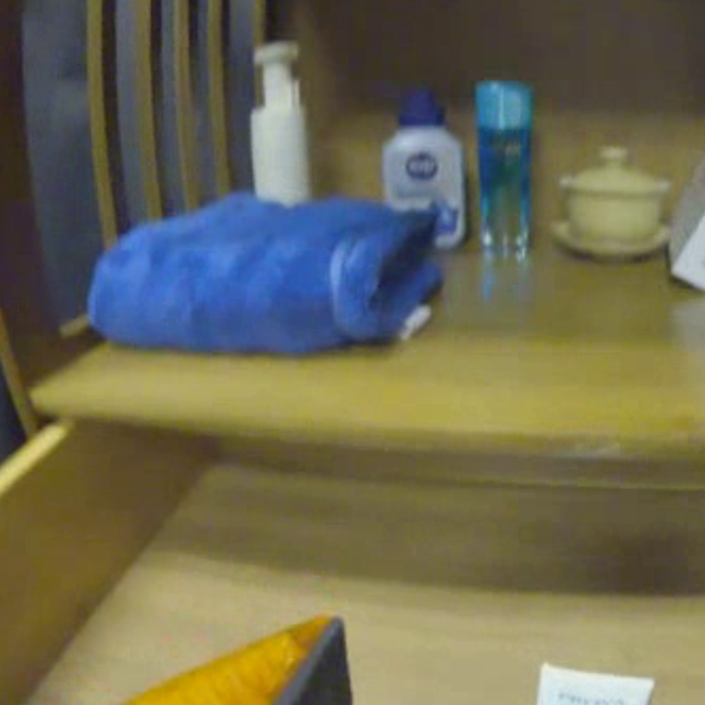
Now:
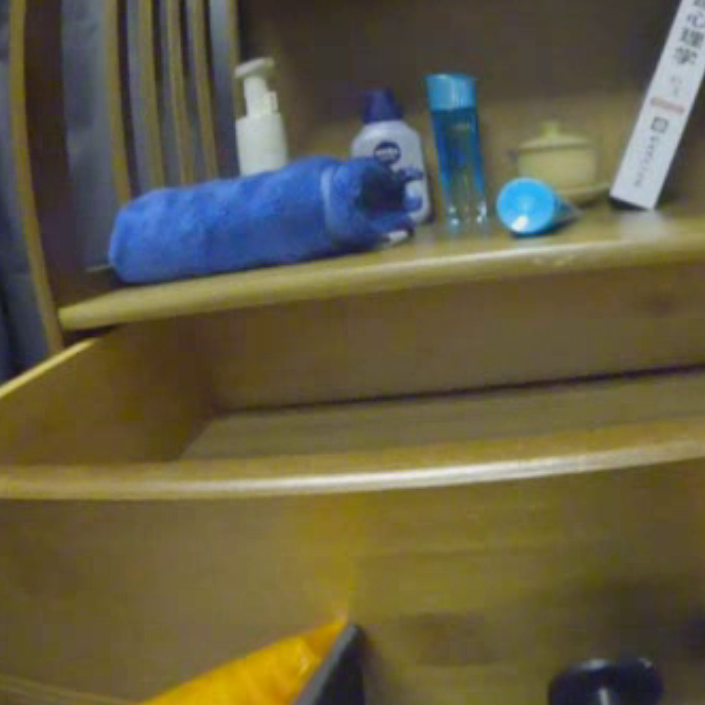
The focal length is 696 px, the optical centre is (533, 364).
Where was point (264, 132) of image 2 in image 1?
[282, 131]
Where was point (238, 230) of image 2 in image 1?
[232, 314]
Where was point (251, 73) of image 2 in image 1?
[272, 59]
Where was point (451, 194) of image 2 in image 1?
[489, 219]
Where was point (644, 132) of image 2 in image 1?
out of view
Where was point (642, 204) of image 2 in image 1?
out of view
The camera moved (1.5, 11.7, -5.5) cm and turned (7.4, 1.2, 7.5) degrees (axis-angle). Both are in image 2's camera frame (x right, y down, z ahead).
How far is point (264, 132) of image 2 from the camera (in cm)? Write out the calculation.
Same point in image 1: (282, 131)
Lens distortion: too large to triangulate
Depth by eye ~ 52.1 cm
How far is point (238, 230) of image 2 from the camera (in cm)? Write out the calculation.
Same point in image 1: (232, 314)
Lens distortion: too large to triangulate
Depth by eye ~ 35.7 cm
